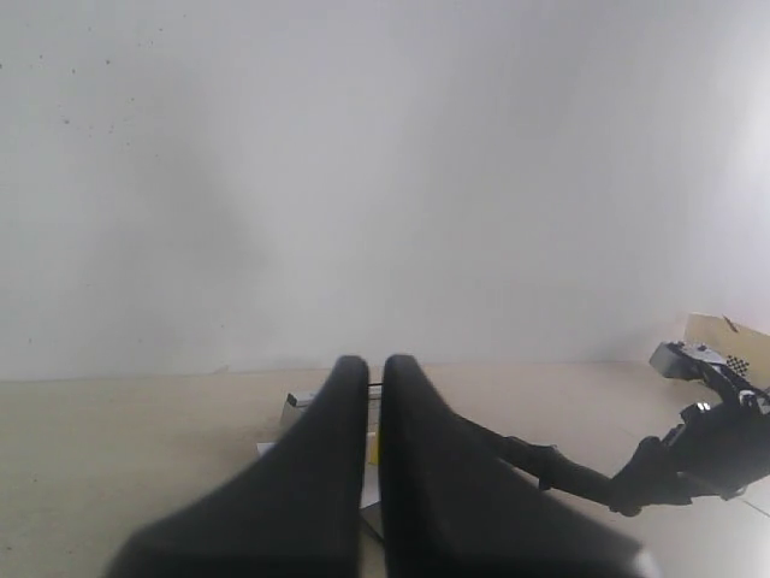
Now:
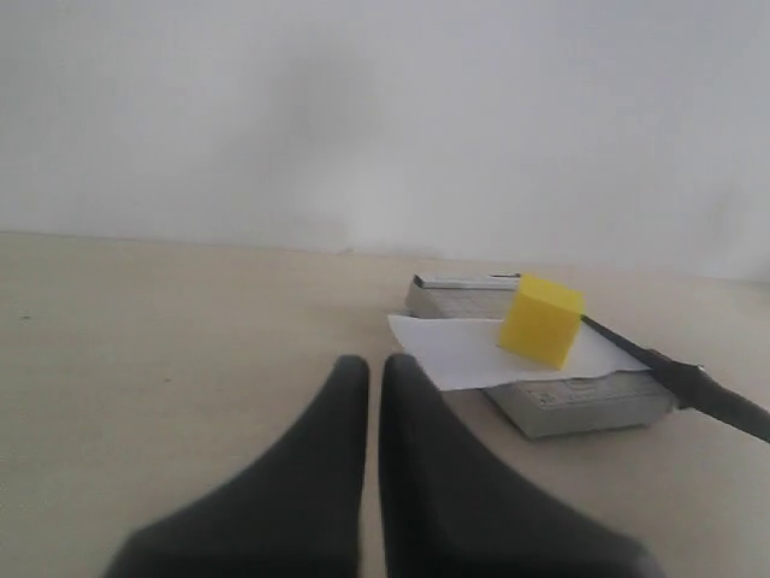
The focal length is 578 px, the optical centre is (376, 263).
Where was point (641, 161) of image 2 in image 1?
[493, 262]
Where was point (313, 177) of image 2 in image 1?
[179, 302]
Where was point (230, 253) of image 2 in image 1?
[89, 388]
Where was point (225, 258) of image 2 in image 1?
[83, 395]
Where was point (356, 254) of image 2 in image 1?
[230, 373]
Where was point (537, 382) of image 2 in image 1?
hidden
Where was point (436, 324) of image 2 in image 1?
hidden
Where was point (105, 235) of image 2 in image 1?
out of view
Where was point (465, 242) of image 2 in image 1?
[340, 349]
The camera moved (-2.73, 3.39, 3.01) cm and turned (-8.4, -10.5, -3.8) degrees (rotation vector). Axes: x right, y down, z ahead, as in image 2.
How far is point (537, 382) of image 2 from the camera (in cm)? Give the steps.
Match in image 1: hidden, so can't triangulate
Depth ≈ 51.9 cm
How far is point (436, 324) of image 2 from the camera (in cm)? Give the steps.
Match in image 1: hidden, so can't triangulate
Depth ≈ 57.2 cm
